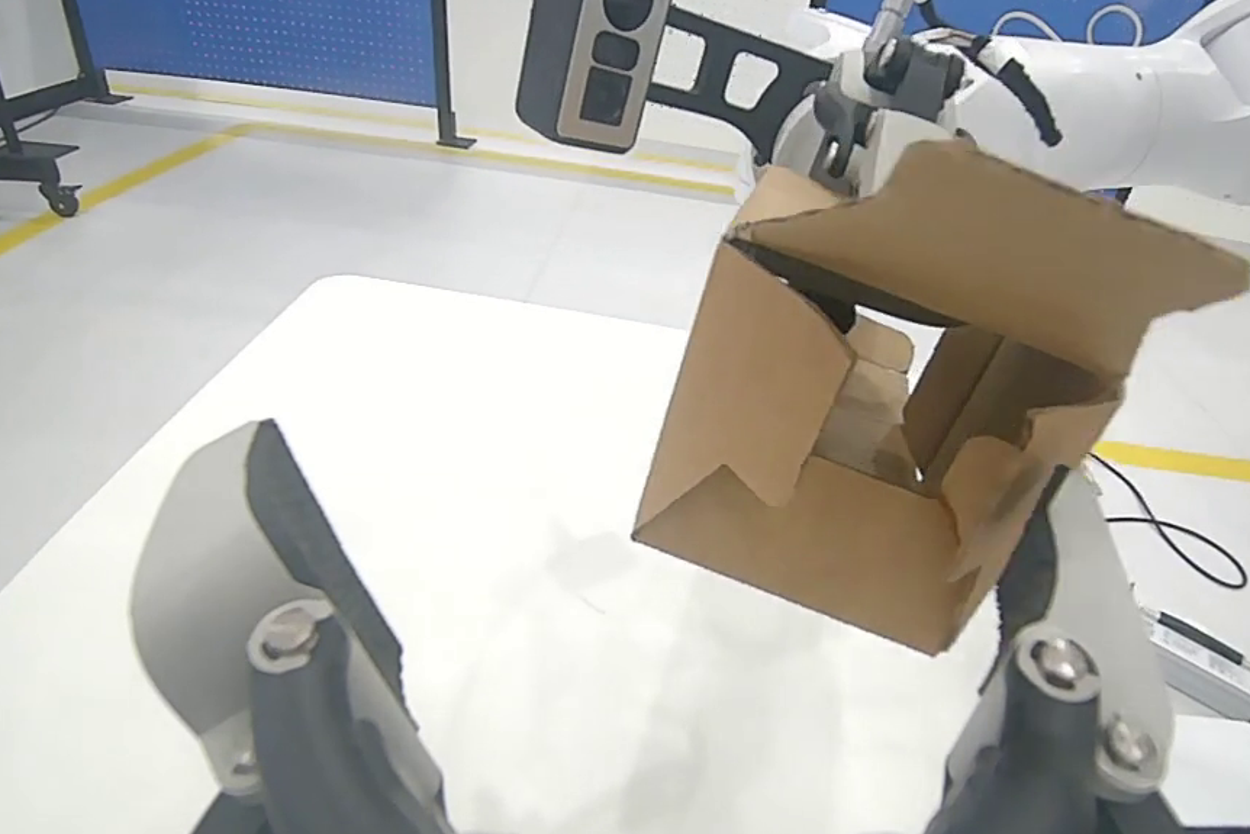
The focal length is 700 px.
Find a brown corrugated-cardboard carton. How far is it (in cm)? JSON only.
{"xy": [1070, 299], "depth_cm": 9.4}
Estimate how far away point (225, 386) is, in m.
0.48
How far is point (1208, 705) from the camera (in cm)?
114.1
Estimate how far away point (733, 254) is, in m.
0.12
